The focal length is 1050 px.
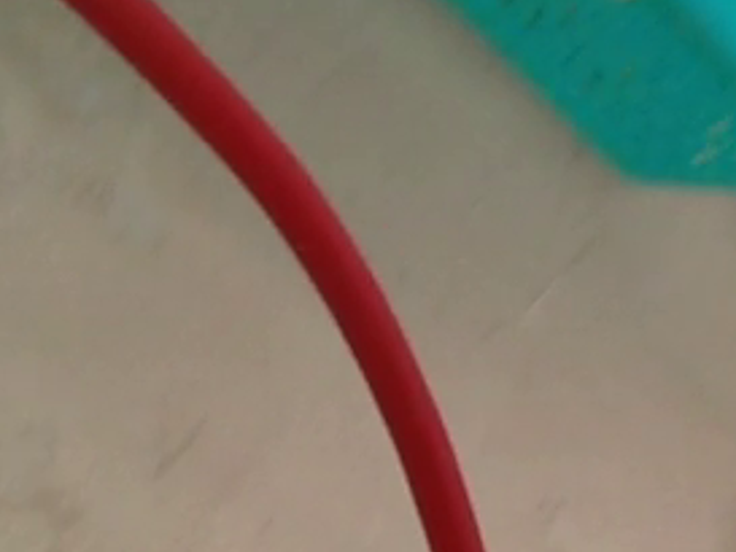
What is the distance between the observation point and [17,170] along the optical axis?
0.23 m

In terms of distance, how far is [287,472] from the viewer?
250 millimetres

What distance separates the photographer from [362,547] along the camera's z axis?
0.26m

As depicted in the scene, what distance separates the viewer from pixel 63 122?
23.8cm

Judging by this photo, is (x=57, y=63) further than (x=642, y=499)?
No

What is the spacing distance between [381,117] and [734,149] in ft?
0.30

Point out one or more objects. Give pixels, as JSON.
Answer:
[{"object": "red cable", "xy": [297, 224]}]

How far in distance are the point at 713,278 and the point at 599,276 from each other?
5.0 centimetres

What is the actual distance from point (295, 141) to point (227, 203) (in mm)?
25

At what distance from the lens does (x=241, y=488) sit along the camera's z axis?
0.24 meters

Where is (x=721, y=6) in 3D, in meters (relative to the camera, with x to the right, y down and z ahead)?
(0.066, -0.051, 0.194)

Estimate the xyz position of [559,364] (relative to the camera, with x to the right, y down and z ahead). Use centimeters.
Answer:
(5.5, 2.5, 29.6)

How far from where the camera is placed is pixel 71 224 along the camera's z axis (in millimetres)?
235

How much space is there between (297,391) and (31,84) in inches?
3.50

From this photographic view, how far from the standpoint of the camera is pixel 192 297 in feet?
0.81

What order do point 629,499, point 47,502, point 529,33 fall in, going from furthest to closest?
point 629,499 → point 529,33 → point 47,502

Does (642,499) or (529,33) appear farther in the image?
(642,499)

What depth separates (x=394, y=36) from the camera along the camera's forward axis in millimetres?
285
